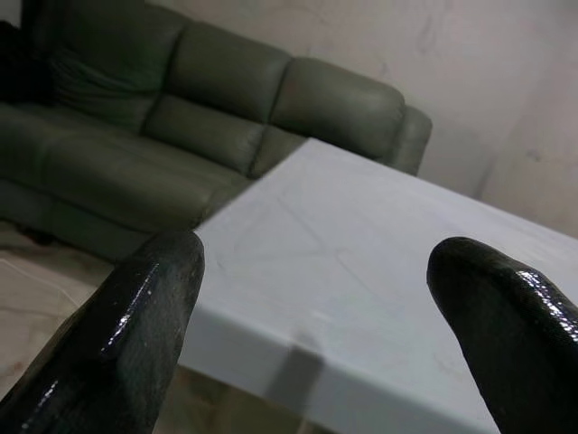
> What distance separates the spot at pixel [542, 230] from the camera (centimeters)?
Looks like 78.9 cm.
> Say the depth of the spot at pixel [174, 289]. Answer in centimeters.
Roughly 7.7 cm.
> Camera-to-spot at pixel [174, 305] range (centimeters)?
Around 7.8 cm.
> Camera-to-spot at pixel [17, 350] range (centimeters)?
About 87.8 cm.
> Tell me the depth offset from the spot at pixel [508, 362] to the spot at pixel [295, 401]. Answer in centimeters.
by 12.4 cm
